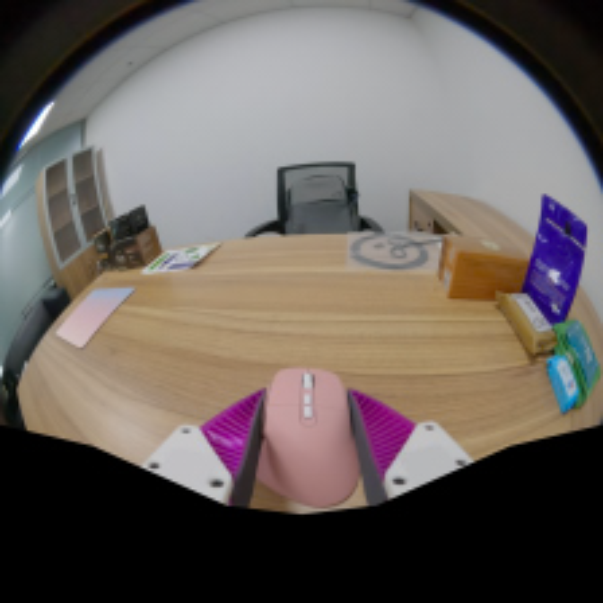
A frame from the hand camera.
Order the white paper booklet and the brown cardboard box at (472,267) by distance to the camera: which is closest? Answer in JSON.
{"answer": "brown cardboard box"}
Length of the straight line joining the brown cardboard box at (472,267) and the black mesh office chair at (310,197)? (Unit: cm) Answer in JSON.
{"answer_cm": 91.3}
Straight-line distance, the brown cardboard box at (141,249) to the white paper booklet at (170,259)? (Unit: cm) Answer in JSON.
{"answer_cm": 10.5}
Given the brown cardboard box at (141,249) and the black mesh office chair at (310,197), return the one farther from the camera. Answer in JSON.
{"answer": "black mesh office chair"}
